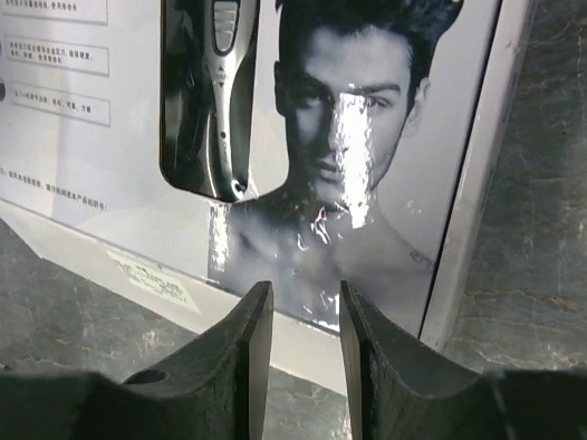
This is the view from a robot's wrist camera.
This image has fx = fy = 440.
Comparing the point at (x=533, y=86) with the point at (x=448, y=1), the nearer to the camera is the point at (x=448, y=1).
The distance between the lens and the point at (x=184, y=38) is 6.4 inches.
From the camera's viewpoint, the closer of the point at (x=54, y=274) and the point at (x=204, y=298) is the point at (x=204, y=298).
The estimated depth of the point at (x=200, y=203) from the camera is 6.9 inches.
